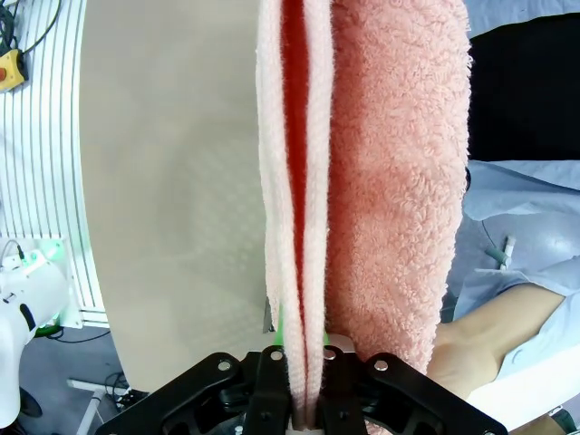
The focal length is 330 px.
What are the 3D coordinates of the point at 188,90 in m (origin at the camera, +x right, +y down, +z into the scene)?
(-0.155, -0.201, 0.447)

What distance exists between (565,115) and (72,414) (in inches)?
113.24

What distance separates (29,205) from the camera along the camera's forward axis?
1.929 ft

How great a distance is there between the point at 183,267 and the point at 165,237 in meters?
0.060

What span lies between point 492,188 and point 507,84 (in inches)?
5.83

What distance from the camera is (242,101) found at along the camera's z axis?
1.520 feet

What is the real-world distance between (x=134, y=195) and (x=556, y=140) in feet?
1.975

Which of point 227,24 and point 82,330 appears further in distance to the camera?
point 82,330

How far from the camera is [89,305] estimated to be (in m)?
0.680

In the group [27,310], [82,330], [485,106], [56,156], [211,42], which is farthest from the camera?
[82,330]

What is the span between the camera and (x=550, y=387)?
857 mm

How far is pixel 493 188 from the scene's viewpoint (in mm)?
393

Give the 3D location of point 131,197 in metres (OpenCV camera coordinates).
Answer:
(-0.258, -0.043, 0.483)

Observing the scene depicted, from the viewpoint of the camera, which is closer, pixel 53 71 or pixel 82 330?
pixel 53 71

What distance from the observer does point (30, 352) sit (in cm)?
156.1

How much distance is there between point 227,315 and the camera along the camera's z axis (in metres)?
0.565

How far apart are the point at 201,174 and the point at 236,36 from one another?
22.0 centimetres

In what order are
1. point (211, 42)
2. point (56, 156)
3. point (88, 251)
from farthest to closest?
point (88, 251)
point (56, 156)
point (211, 42)

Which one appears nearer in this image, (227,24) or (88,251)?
(227,24)

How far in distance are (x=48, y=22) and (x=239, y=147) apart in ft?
1.868

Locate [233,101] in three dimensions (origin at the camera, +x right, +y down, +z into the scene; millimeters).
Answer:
(-88, -184, 461)

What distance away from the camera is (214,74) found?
446 millimetres

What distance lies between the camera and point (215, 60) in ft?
1.440
